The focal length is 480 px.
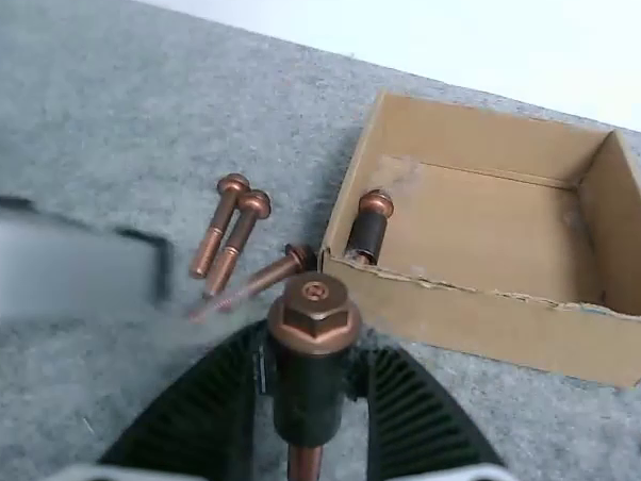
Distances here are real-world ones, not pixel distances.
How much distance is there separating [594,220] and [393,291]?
0.532 ft

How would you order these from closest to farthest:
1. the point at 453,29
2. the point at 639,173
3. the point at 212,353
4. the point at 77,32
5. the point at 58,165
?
the point at 212,353
the point at 639,173
the point at 58,165
the point at 453,29
the point at 77,32

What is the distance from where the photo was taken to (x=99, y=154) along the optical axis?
32.7 cm

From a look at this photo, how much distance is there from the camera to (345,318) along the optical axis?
0.109 metres

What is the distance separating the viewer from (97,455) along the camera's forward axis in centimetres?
18.7

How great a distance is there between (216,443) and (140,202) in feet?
0.771

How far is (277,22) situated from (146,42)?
4.98 inches

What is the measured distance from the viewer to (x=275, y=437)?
0.196m

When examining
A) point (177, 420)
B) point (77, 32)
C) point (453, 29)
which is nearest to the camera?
point (177, 420)

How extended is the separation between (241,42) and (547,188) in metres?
0.320

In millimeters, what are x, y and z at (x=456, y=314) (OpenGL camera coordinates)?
(60, -33, -209)

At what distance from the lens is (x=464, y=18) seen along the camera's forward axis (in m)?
0.405

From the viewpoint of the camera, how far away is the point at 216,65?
0.437 meters

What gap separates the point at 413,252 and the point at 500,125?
0.107 m

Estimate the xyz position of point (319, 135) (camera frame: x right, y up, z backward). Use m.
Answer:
(0.000, 0.080, -0.363)

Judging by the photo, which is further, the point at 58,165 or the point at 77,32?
the point at 77,32

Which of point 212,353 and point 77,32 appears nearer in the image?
point 212,353

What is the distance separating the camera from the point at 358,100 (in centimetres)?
40.8

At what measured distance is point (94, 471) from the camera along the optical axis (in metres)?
0.072

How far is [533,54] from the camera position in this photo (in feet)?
1.316

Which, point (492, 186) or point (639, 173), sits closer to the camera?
point (639, 173)

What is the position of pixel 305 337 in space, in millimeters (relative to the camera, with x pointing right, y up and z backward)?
(-3, -22, -106)

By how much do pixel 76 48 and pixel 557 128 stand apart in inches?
16.12
